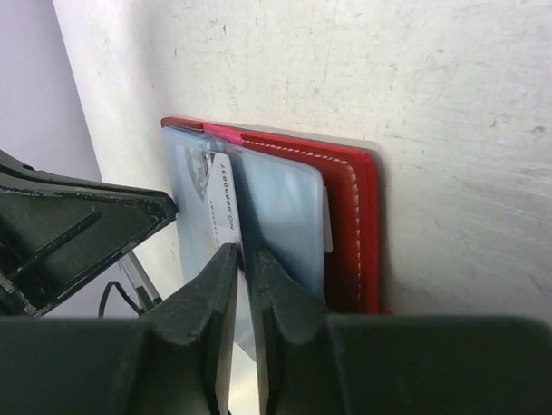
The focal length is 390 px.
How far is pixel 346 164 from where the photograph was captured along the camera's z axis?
95 millimetres

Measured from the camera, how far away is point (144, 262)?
46.8cm

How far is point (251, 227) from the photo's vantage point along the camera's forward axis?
0.14 m

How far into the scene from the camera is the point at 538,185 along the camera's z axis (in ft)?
0.21

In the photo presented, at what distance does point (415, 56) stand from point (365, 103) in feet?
0.05

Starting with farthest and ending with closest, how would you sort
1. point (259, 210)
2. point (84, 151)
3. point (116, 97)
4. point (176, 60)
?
point (84, 151)
point (116, 97)
point (176, 60)
point (259, 210)

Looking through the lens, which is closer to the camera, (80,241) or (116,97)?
(80,241)

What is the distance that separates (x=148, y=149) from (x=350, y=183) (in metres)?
0.22

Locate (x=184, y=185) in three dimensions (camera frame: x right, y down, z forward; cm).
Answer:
(-4.4, -1.0, 18.4)

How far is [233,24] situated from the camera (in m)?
0.13

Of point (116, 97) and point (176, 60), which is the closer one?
point (176, 60)

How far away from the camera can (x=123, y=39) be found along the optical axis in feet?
0.82

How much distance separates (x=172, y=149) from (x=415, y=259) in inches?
5.30

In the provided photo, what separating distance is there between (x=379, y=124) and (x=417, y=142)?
0.01 metres

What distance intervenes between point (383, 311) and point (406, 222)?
0.03m

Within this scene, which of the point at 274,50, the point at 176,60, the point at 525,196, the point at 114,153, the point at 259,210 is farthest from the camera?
the point at 114,153

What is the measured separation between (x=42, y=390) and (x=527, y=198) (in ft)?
0.23

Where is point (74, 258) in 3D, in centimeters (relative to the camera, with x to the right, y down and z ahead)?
(-10.1, 2.5, 19.0)

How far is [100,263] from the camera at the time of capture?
7.54 inches

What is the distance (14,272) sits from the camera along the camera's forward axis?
0.18 meters

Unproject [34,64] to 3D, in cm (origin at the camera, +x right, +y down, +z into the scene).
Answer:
(-35.7, -21.2, 55.6)

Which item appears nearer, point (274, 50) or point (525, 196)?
point (525, 196)

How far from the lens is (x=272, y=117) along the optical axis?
124 mm
